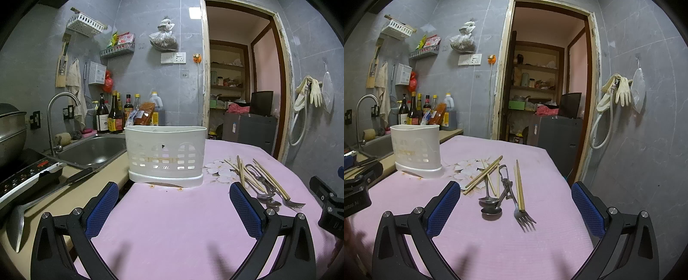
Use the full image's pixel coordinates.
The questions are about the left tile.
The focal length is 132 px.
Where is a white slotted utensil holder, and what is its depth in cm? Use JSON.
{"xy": [165, 155], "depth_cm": 26.9}
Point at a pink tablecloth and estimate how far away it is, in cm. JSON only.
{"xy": [172, 215], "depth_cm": 20.1}
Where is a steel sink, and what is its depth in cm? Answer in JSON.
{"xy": [95, 150], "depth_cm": 67.8}
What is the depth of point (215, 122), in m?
2.060
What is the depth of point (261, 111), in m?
1.248
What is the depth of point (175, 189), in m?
0.279
